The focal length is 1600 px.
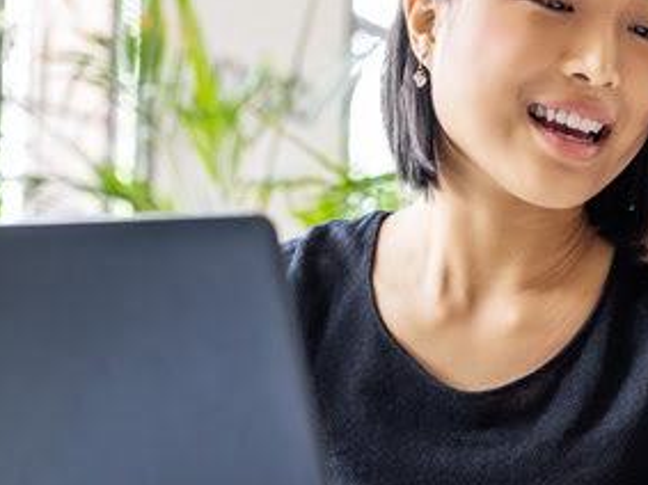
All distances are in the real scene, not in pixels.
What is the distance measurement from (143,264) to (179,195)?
3.29 metres

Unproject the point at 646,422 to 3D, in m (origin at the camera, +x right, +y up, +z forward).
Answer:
(0.23, -0.13, 1.12)

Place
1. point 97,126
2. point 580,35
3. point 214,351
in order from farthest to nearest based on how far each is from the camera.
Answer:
point 97,126
point 580,35
point 214,351

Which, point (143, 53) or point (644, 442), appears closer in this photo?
point (644, 442)

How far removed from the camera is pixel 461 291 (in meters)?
1.21

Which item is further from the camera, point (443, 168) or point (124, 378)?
point (443, 168)

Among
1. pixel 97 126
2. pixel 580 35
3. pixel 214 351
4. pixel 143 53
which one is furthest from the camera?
pixel 97 126

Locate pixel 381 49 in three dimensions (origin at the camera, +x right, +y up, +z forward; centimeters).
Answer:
(5, 16, 133)

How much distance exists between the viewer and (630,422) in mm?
1120

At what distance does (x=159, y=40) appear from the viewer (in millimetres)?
2772

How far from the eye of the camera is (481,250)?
48.0 inches

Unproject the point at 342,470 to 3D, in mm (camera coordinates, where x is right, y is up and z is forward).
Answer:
(14, -168, 1190)

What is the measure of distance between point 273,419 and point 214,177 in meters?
2.17

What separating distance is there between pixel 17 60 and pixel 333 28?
1.58 m

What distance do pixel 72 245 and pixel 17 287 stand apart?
4 centimetres

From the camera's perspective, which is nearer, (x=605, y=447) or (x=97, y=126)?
(x=605, y=447)

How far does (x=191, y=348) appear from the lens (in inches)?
25.1

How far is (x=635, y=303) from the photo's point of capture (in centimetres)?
120

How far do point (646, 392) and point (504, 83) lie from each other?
9.6 inches

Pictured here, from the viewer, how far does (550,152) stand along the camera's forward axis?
3.58ft

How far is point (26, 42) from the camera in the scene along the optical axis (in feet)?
12.9

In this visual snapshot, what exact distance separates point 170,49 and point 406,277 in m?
2.71

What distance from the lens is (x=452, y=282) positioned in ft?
4.01
